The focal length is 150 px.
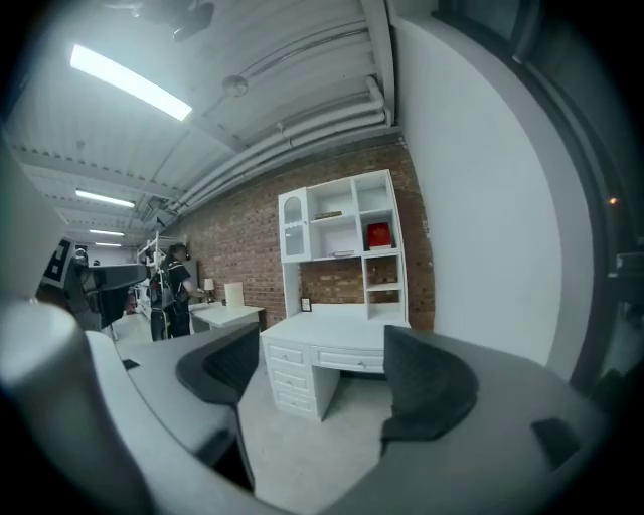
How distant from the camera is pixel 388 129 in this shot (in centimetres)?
132.2

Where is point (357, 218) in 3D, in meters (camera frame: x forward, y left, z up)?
(1.131, -0.290, 0.258)

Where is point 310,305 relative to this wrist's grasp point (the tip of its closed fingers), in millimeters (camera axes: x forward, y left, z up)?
(1373, 87, -479)

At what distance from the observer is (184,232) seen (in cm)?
270.2

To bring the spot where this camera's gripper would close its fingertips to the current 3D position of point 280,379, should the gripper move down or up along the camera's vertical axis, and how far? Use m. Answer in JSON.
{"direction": "down", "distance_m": 0.890}

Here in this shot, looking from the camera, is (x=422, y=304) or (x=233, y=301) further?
(x=233, y=301)

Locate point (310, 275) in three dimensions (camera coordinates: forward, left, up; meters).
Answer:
(1.585, 0.098, -0.239)

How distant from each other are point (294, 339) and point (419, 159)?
1.737m

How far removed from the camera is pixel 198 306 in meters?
1.776

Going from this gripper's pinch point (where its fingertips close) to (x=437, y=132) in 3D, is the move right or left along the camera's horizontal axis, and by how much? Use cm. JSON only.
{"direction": "right", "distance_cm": 73.5}

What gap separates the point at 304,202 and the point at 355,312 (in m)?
1.079

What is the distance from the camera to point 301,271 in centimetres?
162.4

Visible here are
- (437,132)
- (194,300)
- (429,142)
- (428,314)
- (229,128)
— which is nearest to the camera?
(437,132)

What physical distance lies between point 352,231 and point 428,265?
758 millimetres

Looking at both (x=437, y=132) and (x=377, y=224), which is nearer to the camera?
(x=437, y=132)

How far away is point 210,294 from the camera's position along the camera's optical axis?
2.114 m

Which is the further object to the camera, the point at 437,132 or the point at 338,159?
the point at 338,159

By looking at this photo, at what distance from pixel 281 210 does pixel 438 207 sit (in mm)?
1316

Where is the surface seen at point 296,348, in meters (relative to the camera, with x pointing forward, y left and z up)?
(0.876, 0.150, -0.617)

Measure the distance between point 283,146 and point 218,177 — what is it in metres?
1.133

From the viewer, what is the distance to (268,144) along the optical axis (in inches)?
53.76

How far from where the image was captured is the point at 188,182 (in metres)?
2.187

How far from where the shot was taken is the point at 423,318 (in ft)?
3.893

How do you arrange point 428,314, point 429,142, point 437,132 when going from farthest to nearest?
point 428,314
point 429,142
point 437,132

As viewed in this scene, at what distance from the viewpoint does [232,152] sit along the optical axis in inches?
62.68

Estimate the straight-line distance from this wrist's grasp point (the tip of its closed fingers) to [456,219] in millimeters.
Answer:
1069

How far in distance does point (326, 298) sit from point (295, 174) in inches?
58.06
